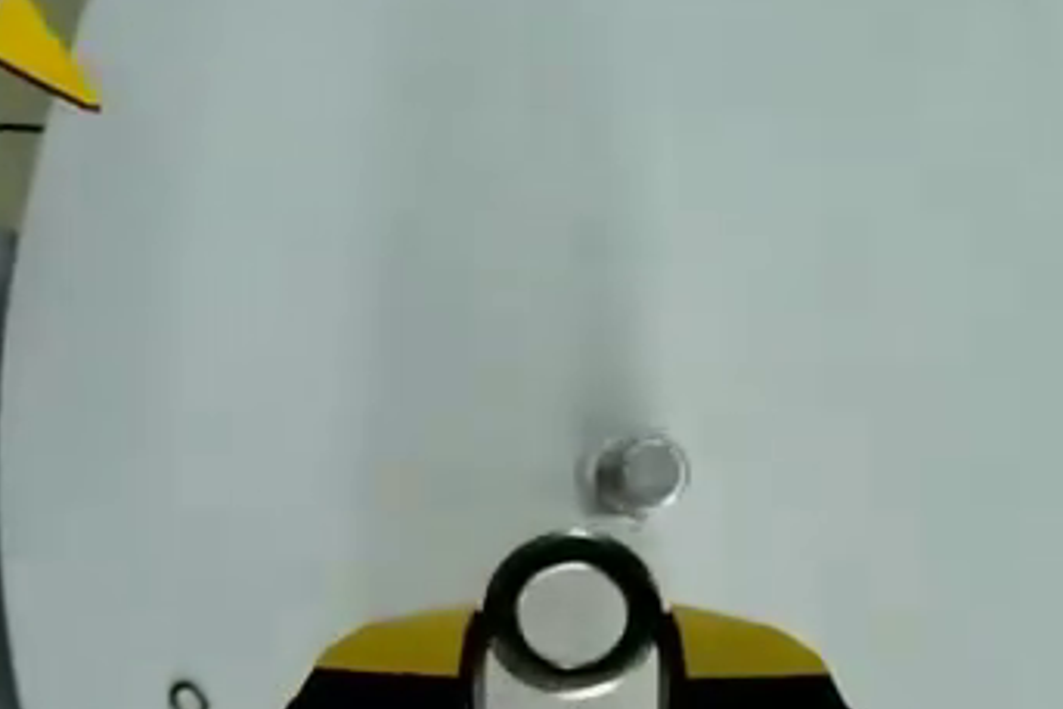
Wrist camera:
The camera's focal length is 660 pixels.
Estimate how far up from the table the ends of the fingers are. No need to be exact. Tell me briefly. The tool tip's height over the table is 9 centimeters.
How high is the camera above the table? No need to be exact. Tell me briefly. The camera is 22 centimeters above the table.
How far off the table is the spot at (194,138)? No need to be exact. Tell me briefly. Relative to the table, the height of the spot at (194,138) is 0 centimeters.
